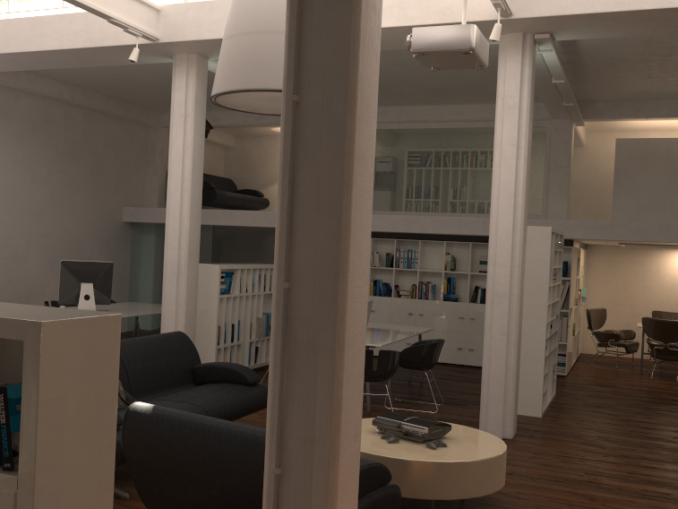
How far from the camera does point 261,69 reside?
715cm

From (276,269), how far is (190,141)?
25.9ft

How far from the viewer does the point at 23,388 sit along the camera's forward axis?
3.15 metres

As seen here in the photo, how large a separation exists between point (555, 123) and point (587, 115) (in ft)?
1.95

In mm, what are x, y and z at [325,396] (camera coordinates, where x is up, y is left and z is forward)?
(-711, 68, 3975)

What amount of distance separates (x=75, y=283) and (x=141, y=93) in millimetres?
5158

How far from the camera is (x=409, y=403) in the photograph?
39.0 feet

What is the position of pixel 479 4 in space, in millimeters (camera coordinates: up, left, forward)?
(2902, -1630, 9364)

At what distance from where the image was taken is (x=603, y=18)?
9182 mm

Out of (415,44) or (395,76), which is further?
(395,76)

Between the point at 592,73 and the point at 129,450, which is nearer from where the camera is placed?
the point at 129,450

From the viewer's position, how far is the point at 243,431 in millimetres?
4864

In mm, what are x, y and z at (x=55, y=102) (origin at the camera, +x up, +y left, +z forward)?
(3139, 5847, 16126)

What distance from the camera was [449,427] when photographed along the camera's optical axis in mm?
7327

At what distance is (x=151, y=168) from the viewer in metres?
19.2

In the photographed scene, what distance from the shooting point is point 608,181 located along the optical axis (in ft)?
63.6

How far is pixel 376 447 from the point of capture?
22.4 feet

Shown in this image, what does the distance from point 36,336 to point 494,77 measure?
12.0m

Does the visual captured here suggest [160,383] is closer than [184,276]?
Yes

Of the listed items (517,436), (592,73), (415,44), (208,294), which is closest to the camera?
(415,44)

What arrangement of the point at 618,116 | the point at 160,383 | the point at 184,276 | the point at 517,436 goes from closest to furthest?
the point at 160,383, the point at 517,436, the point at 184,276, the point at 618,116

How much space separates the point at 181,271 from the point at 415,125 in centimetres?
739

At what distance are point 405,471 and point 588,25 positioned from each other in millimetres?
5847
